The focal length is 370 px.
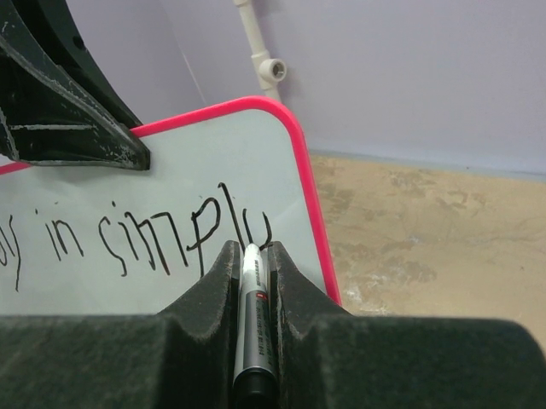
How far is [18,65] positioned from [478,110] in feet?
1.67

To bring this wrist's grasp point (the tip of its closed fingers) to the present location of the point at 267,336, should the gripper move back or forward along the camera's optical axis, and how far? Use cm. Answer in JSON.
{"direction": "back", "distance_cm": 5.6}

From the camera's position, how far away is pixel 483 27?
43.5 cm

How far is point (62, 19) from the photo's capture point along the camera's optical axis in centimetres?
21.0

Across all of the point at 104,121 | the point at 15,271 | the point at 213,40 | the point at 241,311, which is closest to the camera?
the point at 241,311

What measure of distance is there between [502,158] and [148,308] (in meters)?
0.49

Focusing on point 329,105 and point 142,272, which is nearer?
point 142,272

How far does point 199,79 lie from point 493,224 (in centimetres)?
67.2

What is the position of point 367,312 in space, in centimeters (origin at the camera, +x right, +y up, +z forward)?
(9.9, -11.4, 39.3)

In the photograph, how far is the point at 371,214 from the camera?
1.682 feet

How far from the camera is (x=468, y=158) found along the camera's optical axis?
0.54 m

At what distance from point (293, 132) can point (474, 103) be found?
41.2cm

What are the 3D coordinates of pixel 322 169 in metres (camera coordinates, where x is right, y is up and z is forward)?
(0.085, 0.059, 0.642)

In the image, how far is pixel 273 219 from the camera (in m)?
0.20

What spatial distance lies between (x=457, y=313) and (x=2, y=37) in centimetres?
40.8

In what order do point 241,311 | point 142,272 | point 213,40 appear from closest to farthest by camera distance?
1. point 241,311
2. point 142,272
3. point 213,40

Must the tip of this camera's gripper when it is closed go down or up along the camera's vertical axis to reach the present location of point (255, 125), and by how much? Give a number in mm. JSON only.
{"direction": "up", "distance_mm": 68}

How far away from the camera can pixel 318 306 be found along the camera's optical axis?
9.5 cm

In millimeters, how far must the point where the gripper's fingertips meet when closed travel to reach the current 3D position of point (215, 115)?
91

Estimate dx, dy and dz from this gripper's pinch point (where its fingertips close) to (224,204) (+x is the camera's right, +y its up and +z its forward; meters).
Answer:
(-0.020, 0.028, 0.063)

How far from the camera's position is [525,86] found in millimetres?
444

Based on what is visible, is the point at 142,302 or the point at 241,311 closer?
the point at 241,311

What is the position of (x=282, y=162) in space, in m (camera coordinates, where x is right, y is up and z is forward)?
(0.005, 0.022, 0.191)

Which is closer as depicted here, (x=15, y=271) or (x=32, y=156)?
(x=32, y=156)

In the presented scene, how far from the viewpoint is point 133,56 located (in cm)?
75.1

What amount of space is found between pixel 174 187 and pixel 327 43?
0.46 meters

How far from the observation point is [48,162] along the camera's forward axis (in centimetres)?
21.6
